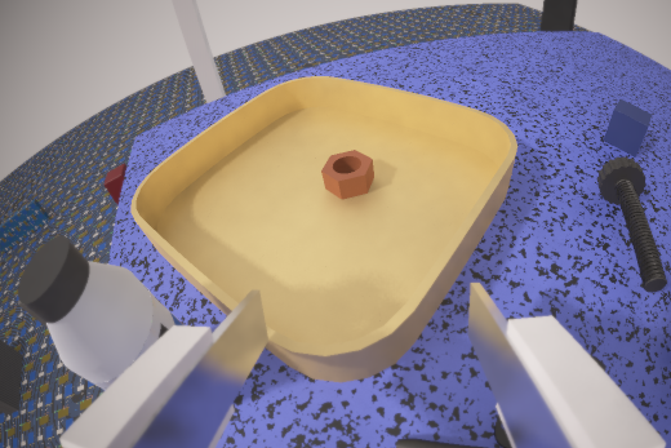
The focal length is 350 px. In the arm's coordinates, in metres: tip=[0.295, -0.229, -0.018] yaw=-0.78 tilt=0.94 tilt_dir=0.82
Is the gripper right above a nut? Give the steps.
Nut: pixel (349, 181)
Spot straight below the gripper: (374, 353)
Gap right in the picture ≈ -0.016 m
Gap up in the picture ≈ 0.114 m
Picture right, in the arm's axes = (cos(yaw), sin(yaw)) = (cos(-0.78), sin(-0.78)) = (0.711, -0.703)
Picture up, in the arm's axes = (-sin(yaw), cos(yaw)) = (0.703, 0.711)
Move = gap right * picture right + gap up * picture up = -0.016 * (0.711, -0.703) + 0.114 * (0.703, 0.711) = (0.069, 0.092) m
Goal = tip + move = (0.295, -0.229) + (0.069, 0.092) = (0.364, -0.137) m
Length of the move = sqrt(0.069^2 + 0.092^2) = 0.115 m
Lined up (within 0.02 m)? 0.115 >= 0.02, so no
